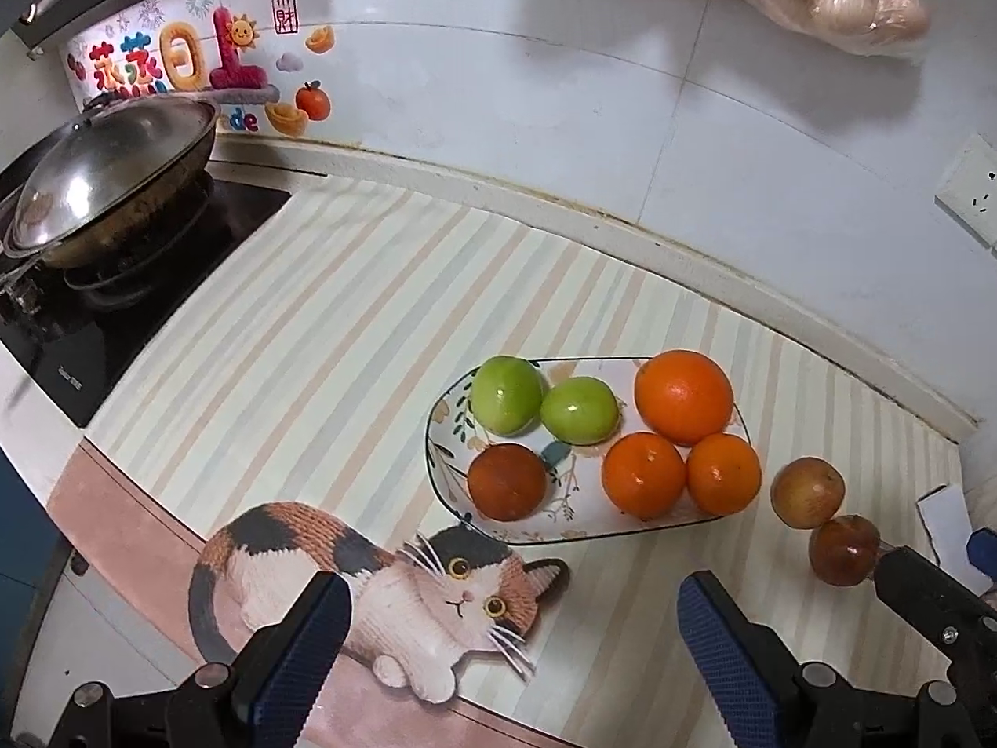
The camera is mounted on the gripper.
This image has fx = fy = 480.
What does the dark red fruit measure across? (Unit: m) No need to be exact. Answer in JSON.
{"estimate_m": 0.06}
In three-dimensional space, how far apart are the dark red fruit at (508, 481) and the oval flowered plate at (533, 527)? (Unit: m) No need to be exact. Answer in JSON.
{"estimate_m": 0.05}
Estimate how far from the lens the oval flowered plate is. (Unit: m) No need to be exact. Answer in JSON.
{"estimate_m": 0.36}
